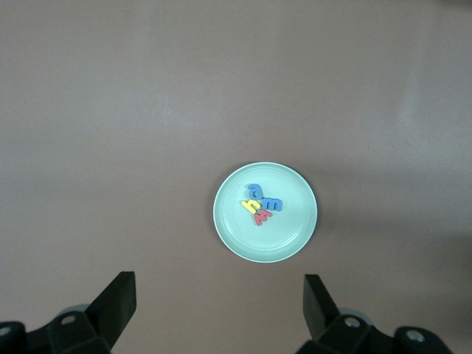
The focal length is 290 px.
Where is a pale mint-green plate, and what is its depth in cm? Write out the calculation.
Pixel: (295, 236)
Edges: (213, 212), (317, 212)
Size in the image = 317 - 213 = 104 px
True size ≈ 20.2 cm
Distance = focal length * true size / size in the image = 290 * 20.2 / 104 = 56.3 cm
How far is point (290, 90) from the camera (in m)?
0.547
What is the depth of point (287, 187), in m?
0.565
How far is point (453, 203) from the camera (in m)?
0.555
